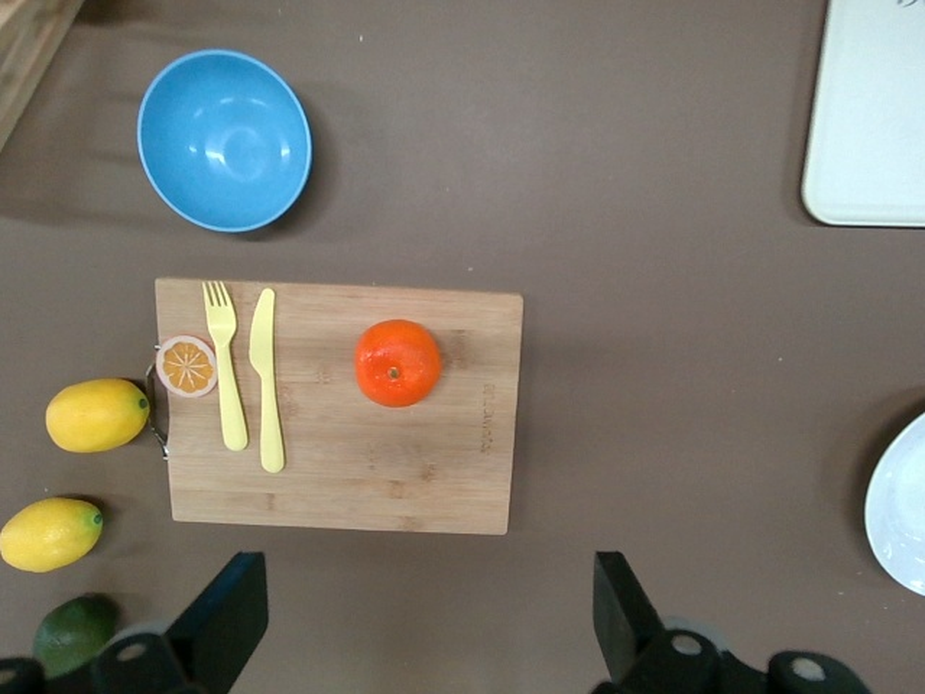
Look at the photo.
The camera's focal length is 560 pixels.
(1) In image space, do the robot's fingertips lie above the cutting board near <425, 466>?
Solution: nope
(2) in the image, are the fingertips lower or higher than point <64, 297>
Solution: lower
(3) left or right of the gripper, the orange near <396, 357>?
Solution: left
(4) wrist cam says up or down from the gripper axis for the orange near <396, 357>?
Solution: up
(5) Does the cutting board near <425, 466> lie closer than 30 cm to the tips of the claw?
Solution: nope
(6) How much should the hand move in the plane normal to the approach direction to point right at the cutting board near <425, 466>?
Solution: left 3.0 cm / down 7.9 cm
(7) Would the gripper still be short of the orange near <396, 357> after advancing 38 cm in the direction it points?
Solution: nope
